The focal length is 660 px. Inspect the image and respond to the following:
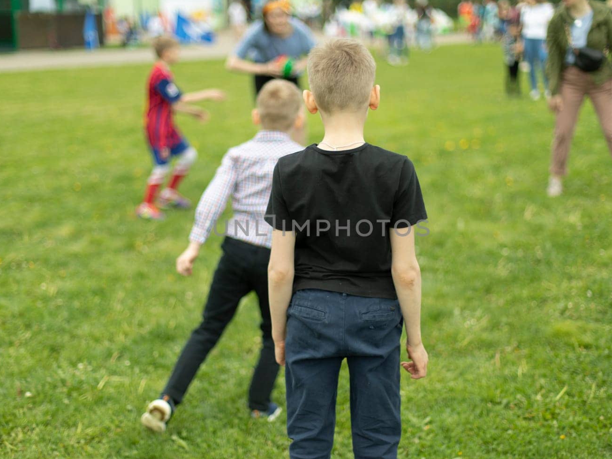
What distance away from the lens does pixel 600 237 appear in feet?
18.6

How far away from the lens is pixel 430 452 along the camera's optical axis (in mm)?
3285

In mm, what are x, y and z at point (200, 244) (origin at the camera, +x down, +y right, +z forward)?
(73, -518, 3217)

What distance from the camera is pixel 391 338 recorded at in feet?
7.71

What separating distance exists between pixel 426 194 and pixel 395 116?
4710mm

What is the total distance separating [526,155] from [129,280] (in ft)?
17.4

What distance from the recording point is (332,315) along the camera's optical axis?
2274mm

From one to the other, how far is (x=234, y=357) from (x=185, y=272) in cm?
134

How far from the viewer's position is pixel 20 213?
7.07 m

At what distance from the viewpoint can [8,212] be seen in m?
7.08

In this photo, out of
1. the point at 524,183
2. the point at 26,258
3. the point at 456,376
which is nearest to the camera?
the point at 456,376

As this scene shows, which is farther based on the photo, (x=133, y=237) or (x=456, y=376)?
(x=133, y=237)

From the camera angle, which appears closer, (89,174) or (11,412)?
(11,412)

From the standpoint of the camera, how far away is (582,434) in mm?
3258

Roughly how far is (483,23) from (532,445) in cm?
3521

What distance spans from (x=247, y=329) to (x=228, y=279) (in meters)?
1.44

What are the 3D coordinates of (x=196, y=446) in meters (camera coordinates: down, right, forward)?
(1.12, -0.57, 3.40)

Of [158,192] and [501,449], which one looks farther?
[158,192]

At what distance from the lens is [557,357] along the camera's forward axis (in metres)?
3.97

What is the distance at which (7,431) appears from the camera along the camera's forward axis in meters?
3.47

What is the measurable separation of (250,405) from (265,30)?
4472mm

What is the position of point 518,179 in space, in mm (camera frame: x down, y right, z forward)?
(-576, 2443, 7462)

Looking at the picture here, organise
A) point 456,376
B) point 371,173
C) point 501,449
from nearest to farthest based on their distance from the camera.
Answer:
point 371,173, point 501,449, point 456,376
